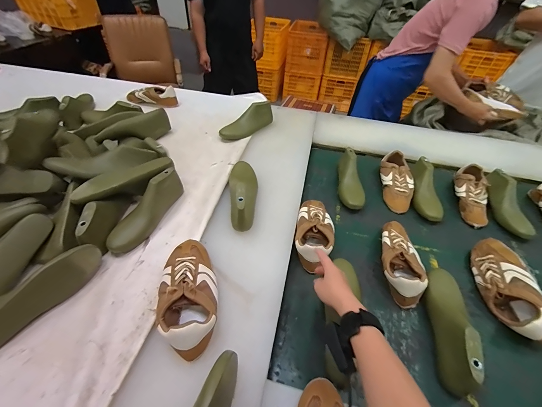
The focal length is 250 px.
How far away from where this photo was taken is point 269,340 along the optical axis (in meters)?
0.490

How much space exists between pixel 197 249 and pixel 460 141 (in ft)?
3.613

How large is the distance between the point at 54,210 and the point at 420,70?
1526 mm

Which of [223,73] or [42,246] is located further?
[223,73]

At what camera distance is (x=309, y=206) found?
73.4 cm

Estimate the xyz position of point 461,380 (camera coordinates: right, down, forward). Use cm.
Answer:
(33.9, 31.5, 45.3)

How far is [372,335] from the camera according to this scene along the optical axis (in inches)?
13.58

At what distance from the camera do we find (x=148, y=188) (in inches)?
25.24

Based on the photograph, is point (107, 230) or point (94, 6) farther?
point (94, 6)

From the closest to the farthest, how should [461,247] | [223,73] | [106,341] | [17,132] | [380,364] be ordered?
[380,364] → [106,341] → [17,132] → [461,247] → [223,73]

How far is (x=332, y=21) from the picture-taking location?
233.4 cm

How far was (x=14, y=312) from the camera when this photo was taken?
441 mm

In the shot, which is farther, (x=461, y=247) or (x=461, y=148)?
(x=461, y=148)

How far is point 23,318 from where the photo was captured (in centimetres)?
45.6

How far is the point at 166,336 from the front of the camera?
0.417 meters

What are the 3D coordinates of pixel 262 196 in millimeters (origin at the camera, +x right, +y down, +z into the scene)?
(-27, -23, 765)

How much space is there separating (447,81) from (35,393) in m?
1.556

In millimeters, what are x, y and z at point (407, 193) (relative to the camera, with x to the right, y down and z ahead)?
(449, -35, 837)

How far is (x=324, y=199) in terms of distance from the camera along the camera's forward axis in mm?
853

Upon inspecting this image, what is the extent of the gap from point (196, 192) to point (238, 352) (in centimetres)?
46.4

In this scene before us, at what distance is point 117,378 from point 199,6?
206.5 cm

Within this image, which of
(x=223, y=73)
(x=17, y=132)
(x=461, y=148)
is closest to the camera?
(x=17, y=132)

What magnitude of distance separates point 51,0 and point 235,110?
6.538ft
